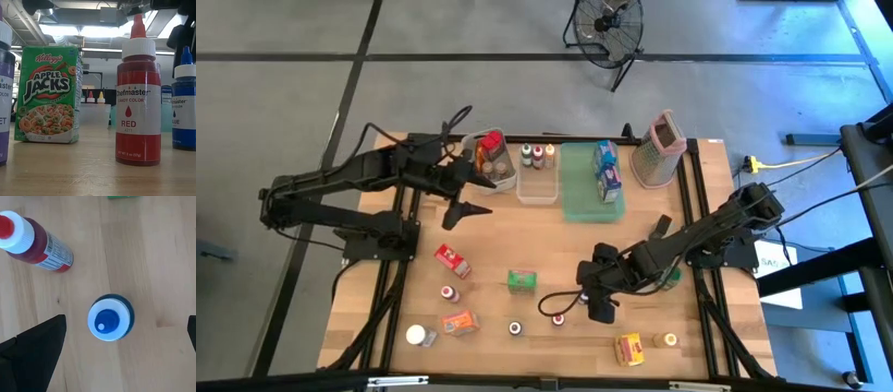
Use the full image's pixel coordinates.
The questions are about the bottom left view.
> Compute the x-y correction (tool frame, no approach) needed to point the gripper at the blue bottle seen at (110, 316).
0.012 metres to the left, then 0.005 metres up.
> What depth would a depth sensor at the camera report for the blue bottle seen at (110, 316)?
0.106 metres.
